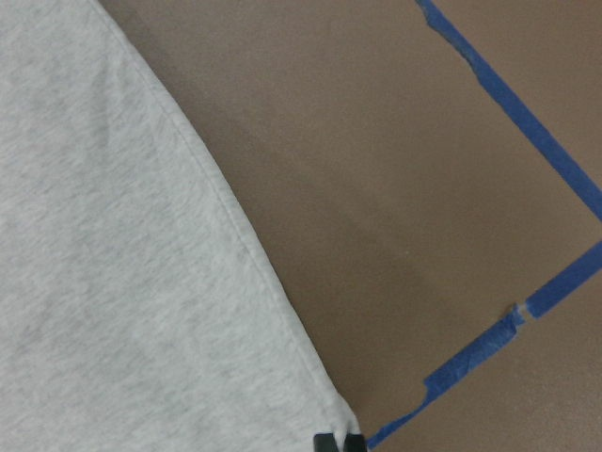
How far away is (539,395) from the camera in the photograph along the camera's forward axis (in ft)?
0.65

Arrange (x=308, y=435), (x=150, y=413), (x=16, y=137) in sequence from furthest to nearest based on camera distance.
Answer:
(x=16, y=137) → (x=150, y=413) → (x=308, y=435)

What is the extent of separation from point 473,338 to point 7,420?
0.748 ft

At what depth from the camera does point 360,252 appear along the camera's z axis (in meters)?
0.21

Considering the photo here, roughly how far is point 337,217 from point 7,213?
172mm

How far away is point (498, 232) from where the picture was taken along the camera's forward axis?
20.9 centimetres

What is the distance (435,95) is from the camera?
221mm

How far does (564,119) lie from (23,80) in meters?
0.28

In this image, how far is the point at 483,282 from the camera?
0.676 ft

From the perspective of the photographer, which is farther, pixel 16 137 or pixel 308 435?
pixel 16 137

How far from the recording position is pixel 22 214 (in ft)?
0.74

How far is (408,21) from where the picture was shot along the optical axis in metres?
0.23

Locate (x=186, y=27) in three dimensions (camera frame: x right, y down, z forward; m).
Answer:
(-0.063, -0.107, 0.237)

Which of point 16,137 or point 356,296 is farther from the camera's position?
point 16,137

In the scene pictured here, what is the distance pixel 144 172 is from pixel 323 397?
0.460ft

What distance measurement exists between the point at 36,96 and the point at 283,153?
139 mm

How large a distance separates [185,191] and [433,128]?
0.421ft

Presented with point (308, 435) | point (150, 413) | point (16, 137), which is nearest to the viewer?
point (308, 435)

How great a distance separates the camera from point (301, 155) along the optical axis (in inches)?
8.72

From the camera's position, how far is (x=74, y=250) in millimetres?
221

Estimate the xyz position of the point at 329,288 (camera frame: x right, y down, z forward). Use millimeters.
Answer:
(13, 31, 211)

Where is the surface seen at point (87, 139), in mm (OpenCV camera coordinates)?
(-113, -45, 229)

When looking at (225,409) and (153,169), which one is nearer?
(225,409)
